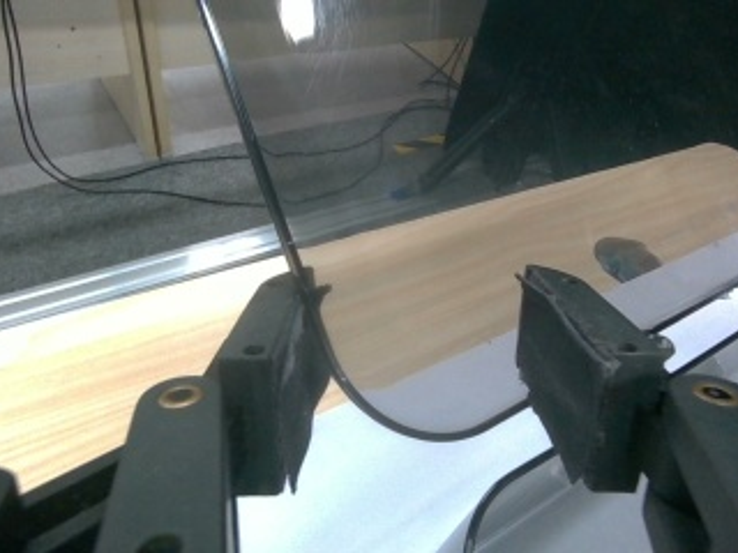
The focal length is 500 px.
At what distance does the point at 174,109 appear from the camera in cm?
148.8

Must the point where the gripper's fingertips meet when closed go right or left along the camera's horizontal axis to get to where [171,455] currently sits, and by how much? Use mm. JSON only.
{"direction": "left", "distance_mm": 33}

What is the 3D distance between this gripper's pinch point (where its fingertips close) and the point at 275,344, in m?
0.04

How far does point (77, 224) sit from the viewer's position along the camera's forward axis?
1142mm

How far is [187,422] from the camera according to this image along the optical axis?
0.07 meters

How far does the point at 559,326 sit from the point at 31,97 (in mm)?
1698

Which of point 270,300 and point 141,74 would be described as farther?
point 141,74

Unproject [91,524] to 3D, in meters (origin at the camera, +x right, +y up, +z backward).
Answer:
(-0.033, -0.030, -0.060)

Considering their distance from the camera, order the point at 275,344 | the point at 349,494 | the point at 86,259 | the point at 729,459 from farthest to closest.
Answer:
the point at 86,259, the point at 349,494, the point at 275,344, the point at 729,459

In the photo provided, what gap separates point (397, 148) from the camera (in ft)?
0.56

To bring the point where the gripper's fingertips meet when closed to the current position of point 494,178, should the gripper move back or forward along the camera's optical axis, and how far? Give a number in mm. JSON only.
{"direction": "forward", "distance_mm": 68}

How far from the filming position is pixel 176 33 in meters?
1.13

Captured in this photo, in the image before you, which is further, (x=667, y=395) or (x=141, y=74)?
(x=141, y=74)

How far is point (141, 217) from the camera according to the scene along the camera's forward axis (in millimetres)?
1186

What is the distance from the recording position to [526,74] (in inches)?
7.33

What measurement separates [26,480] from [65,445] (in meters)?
0.02

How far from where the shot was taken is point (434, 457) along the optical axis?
0.620ft

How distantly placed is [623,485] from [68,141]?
1527 mm

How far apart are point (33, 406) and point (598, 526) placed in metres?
0.22

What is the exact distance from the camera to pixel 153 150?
1.31m

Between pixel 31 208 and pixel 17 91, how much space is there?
0.27m

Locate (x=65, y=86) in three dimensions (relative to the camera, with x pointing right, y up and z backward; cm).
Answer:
(-87.8, 55.1, -144.1)

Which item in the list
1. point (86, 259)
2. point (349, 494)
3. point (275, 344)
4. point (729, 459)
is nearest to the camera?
point (729, 459)

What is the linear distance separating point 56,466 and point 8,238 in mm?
1137

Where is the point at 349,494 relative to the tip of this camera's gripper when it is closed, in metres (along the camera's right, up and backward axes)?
(-0.017, -0.069, -0.061)

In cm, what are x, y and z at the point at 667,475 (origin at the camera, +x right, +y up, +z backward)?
(4.1, -2.7, -6.8)
